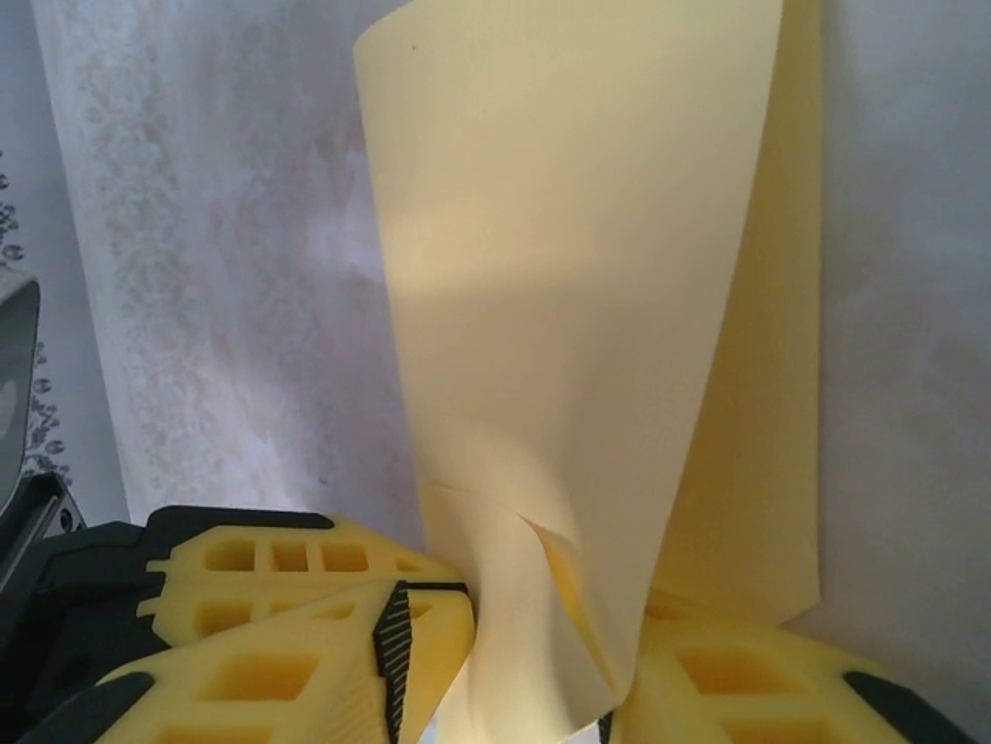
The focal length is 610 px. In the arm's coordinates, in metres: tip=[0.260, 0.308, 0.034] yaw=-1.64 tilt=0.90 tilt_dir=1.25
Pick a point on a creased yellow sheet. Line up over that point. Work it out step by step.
Creased yellow sheet: pixel (565, 146)
Going straight down, the gripper lands at: (563, 576)
Gap right in the image ≈ -0.009 m
Gap up in the image ≈ 0.070 m
Image right, in the arm's axes = (cos(yaw), sin(yaw)) = (cos(-1.64), sin(-1.64)) = (-0.069, -0.998)
Image up, in the arm's axes = (-sin(yaw), cos(yaw)) = (0.998, -0.069)
Move = gap right * image right + gap up * image up = -0.009 * (-0.069, -0.998) + 0.070 * (0.998, -0.069) = (0.070, 0.004) m
Target = tip + move = (0.260, 0.308) + (0.070, 0.004) = (0.330, 0.312) m
Length of the move = sqrt(0.070^2 + 0.004^2) = 0.070 m
Lined up before moving (within 0.02 m)? 0.070 >= 0.02, so no
